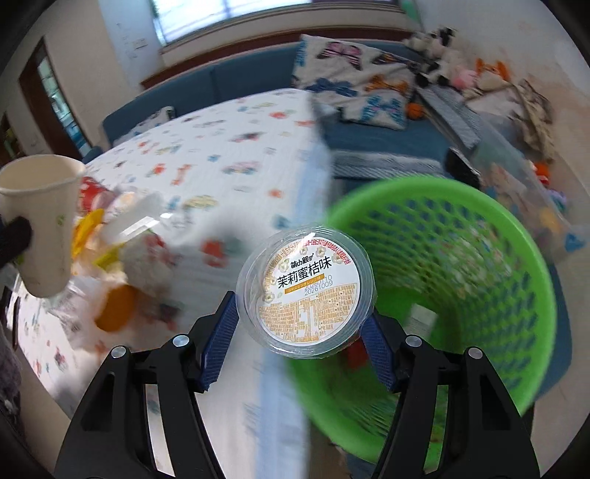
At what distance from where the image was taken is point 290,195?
0.23m

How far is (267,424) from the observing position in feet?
0.38

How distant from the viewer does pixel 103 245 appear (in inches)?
8.85

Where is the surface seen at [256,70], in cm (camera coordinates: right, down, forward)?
(-21.5, -89.0, 95.6)

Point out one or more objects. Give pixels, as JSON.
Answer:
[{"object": "green mesh basket", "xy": [497, 295]}, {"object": "clear plastic jelly cup", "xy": [305, 291]}]

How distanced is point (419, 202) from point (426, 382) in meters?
0.21

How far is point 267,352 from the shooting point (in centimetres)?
15.0

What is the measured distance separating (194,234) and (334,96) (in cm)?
95.4

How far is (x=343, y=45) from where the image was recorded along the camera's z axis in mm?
769

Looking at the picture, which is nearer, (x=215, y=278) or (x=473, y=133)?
(x=215, y=278)

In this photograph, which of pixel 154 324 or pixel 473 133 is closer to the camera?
pixel 154 324

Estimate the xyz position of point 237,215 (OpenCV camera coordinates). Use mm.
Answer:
(-62, -24, 233)

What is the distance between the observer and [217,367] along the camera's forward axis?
0.08m

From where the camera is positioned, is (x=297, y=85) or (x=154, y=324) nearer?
(x=154, y=324)

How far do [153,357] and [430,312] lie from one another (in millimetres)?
354

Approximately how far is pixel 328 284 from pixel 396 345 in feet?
0.14

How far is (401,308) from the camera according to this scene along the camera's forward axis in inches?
13.93

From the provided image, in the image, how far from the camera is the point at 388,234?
257 millimetres
